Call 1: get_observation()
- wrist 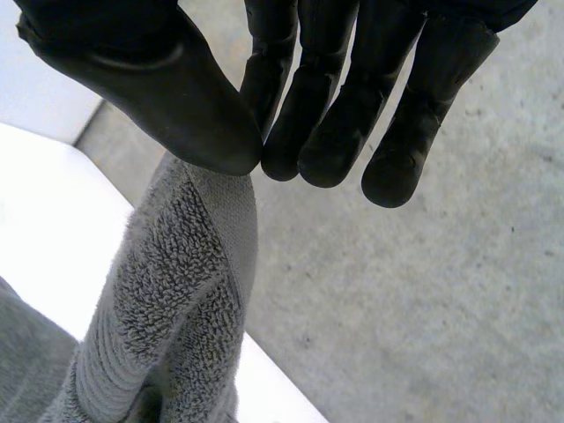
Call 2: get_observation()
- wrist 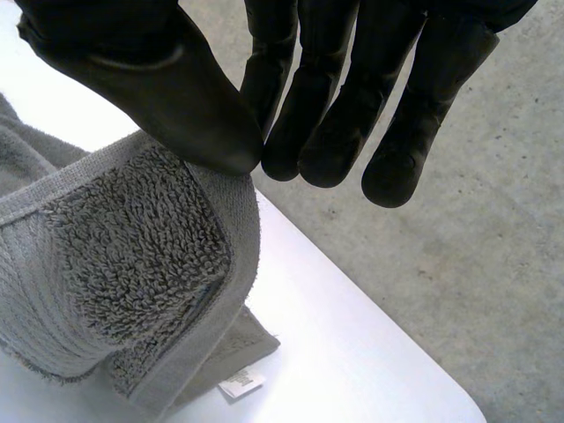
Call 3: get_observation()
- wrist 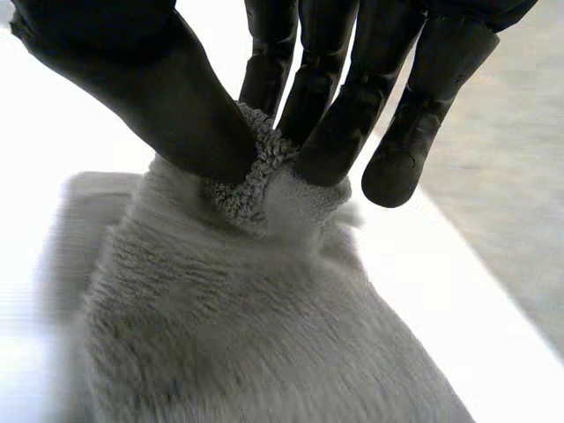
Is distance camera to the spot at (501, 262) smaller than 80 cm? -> yes
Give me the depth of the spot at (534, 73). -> around 59.1 cm
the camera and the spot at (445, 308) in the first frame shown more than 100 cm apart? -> no
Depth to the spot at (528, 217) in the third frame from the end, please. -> around 53.5 cm
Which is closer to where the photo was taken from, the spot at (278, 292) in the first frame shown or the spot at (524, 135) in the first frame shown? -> the spot at (524, 135) in the first frame shown
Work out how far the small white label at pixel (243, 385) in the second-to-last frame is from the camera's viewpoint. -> around 30.9 cm
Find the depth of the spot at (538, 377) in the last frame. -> around 41.5 cm
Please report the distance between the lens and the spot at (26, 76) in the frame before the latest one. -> around 51.0 cm
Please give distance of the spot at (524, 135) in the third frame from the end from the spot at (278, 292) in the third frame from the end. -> around 49.9 cm
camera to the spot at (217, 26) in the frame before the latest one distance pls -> around 79.0 cm
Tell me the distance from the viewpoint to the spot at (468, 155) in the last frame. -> around 65.1 cm
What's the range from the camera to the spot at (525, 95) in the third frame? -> around 59.6 cm
